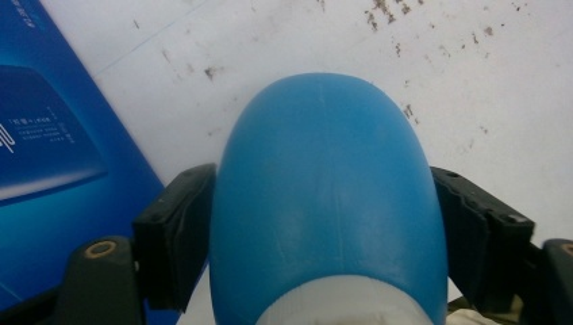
Operator: Of pixel 119,16 and pixel 480,251, which has the smaller depth?
Robot: pixel 480,251
Operator: Of pixel 56,94 and pixel 214,50, which has the smaller depth?
Robot: pixel 56,94
Operator: Of pixel 10,88 and pixel 130,106, which has the smaller depth?
Robot: pixel 10,88
Operator: Work out how far pixel 319,71 is from the camera's viewpoint. Give it in centimetres.
Robot: 20.7 centimeters
Operator: how far away is pixel 56,94 from pixel 119,16
Give it in centimetres.
Robot: 7.1 centimeters
Operator: Find the distance between pixel 480,251 and pixel 130,106. Give it in centimetres.
Robot: 22.1 centimeters
